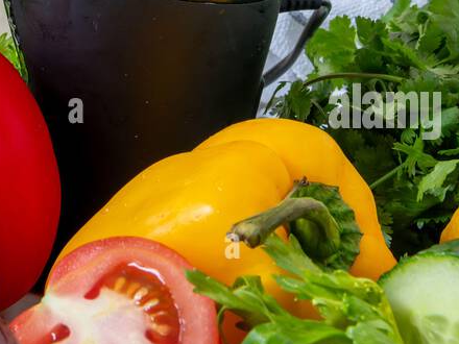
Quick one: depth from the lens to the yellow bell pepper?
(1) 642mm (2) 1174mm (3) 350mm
1

